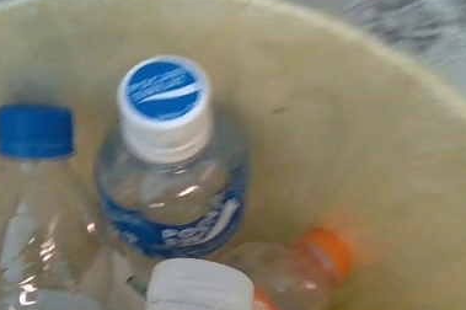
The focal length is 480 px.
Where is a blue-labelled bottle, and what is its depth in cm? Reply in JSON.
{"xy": [173, 162], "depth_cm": 17.0}
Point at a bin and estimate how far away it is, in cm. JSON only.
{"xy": [458, 218], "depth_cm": 15.3}
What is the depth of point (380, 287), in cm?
21.2
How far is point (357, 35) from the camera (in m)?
0.14
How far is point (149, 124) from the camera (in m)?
0.15
